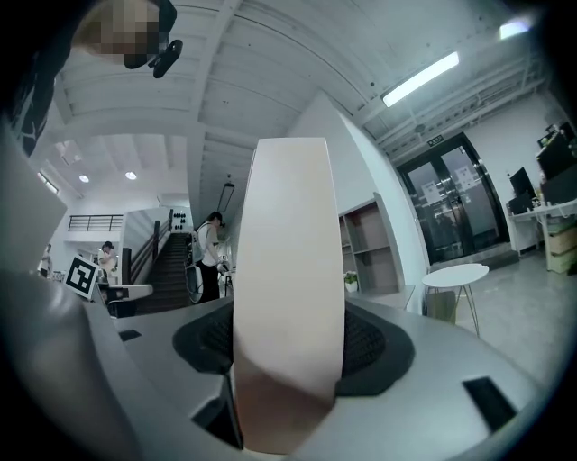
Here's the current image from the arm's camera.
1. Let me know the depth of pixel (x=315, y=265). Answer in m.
0.077 m
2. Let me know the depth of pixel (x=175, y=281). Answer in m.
2.535 m
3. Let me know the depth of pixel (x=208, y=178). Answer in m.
2.464 m
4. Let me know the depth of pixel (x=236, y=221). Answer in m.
3.977 m
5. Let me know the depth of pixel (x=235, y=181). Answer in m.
2.754 m
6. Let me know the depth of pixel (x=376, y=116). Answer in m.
1.554 m
